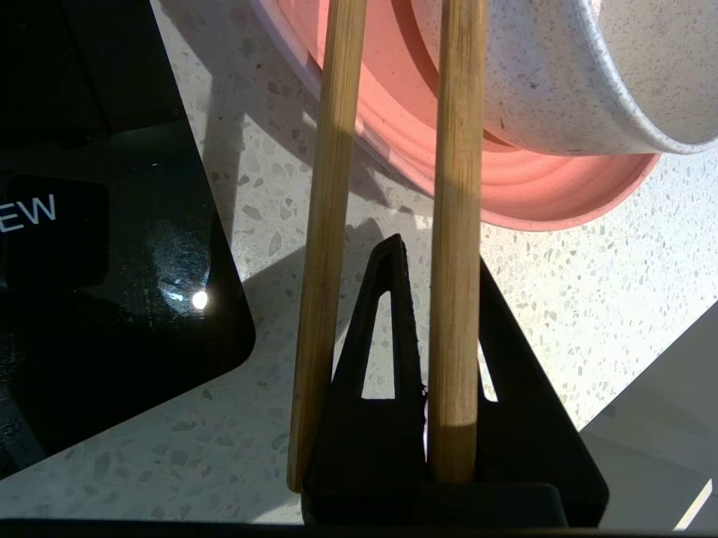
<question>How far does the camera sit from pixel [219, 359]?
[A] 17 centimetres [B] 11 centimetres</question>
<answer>B</answer>
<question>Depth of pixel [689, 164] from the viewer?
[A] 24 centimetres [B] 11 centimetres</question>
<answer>A</answer>
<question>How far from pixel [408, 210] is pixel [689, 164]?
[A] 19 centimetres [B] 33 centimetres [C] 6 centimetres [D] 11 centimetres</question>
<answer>A</answer>
